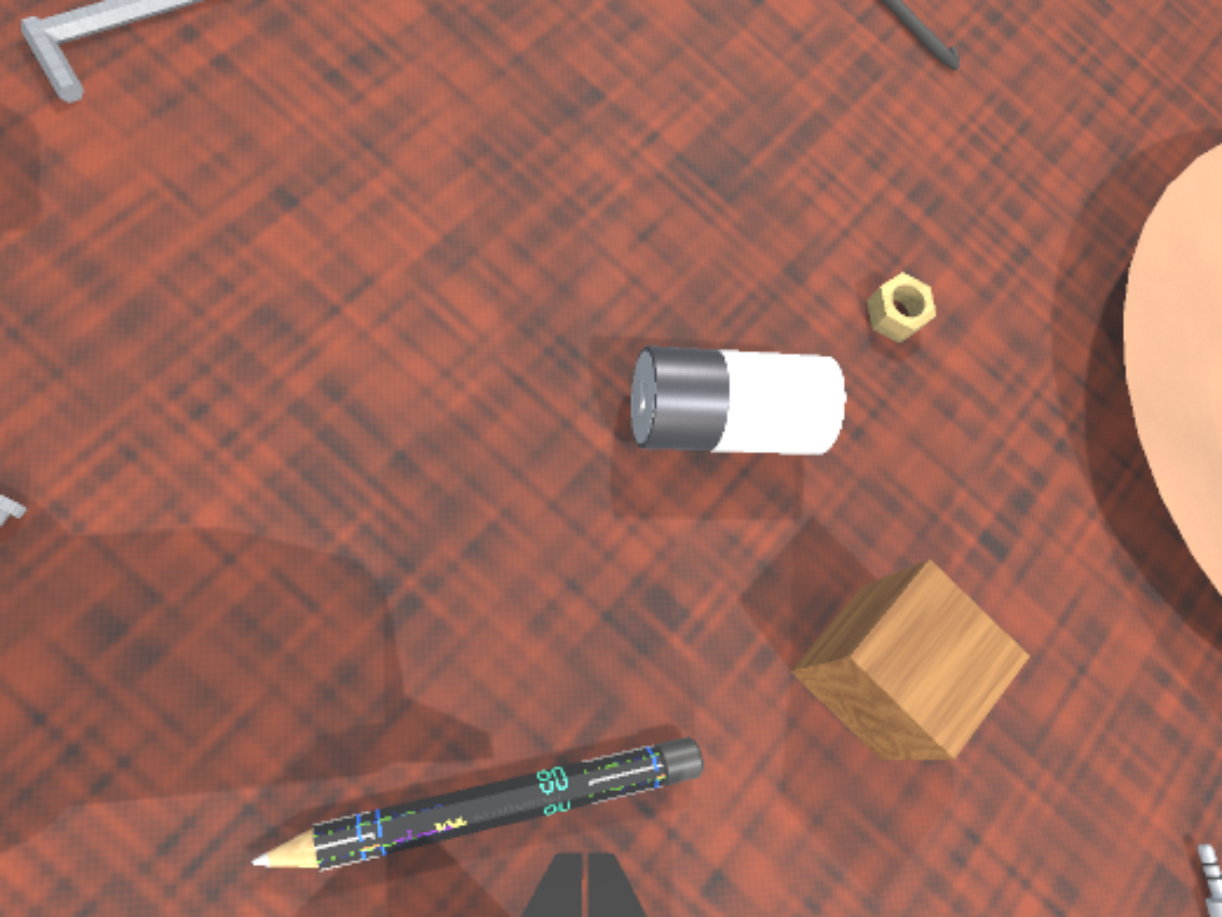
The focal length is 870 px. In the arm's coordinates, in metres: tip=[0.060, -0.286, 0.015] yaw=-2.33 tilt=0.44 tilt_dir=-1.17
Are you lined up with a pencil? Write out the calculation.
Pencil: at (489, 805)
Going straight down, the gripper lands at: (553, 843)
Error right in the picture ≈ -0.017 m
Error up in the picture ≈ 0.009 m
Picture right, in the arm's axes = (cos(yaw), sin(yaw)) = (cos(-2.33), sin(-2.33)) = (-0.688, -0.725)
Picture up, in the arm's axes = (-sin(yaw), cos(yaw)) = (0.725, -0.688)
Move = error right * picture right + error up * picture up = -0.017 * (-0.688, -0.725) + 0.009 * (0.725, -0.688) = (0.018, 0.006) m
New position = tip + move = (0.060, -0.286) + (0.018, 0.006) = (0.078, -0.280) m
Distance to move = sqrt(0.018^2 + 0.006^2) = 0.019 m
Lined up (within 0.02 m)? 0.019 < 0.02, so yes
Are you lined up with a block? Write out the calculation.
Block: at (911, 664)
Going straight down, the gripper lands at: (553, 843)
Error right in the picture ≈ 0.077 m
Error up in the picture ≈ 0.041 m
Picture right, in the arm's axes = (cos(yaw), sin(yaw)) = (cos(-2.33), sin(-2.33)) = (-0.688, -0.725)
Picture up, in the arm's axes = (-sin(yaw), cos(yaw)) = (0.725, -0.688)
Move = error right * picture right + error up * picture up = 0.077 * (-0.688, -0.725) + 0.041 * (0.725, -0.688) = (-0.023, -0.084) m
New position = tip + move = (0.060, -0.286) + (-0.023, -0.084) = (0.037, -0.370) m
Distance to move = sqrt((-0.023)^2 + (-0.084)^2) = 0.087 m
Lined up (within 0.02 m)? 0.087 >= 0.02, so no
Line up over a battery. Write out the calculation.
Battery: at (735, 402)
Going straight down, the gripper lands at: (553, 843)
Error right in the picture ≈ 0.039 m
Error up in the picture ≈ 0.106 m
Picture right, in the arm's axes = (cos(yaw), sin(yaw)) = (cos(-2.33), sin(-2.33)) = (-0.688, -0.725)
Picture up, in the arm's axes = (-sin(yaw), cos(yaw)) = (0.725, -0.688)
Move = error right * picture right + error up * picture up = 0.039 * (-0.688, -0.725) + 0.106 * (0.725, -0.688) = (0.050, -0.101) m
New position = tip + move = (0.060, -0.286) + (0.050, -0.101) = (0.110, -0.387) m
Distance to move = sqrt(0.050^2 + (-0.101)^2) = 0.113 m
Lined up to begin with (within 0.02 m)? 0.113 >= 0.02, so no
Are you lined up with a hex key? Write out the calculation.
Hex key: at (104, 19)
Going straight down, the gripper lands at: (553, 843)
Error right in the picture ≈ -0.125 m
Error up in the picture ≈ 0.206 m
Picture right, in the arm's axes = (cos(yaw), sin(yaw)) = (cos(-2.33), sin(-2.33)) = (-0.688, -0.725)
Picture up, in the arm's axes = (-sin(yaw), cos(yaw)) = (0.725, -0.688)
Move = error right * picture right + error up * picture up = -0.125 * (-0.688, -0.725) + 0.206 * (0.725, -0.688) = (0.235, -0.051) m
New position = tip + move = (0.060, -0.286) + (0.235, -0.051) = (0.295, -0.337) m
Distance to move = sqrt(0.235^2 + (-0.051)^2) = 0.240 m
Lined up (within 0.02 m)? 0.240 >= 0.02, so no
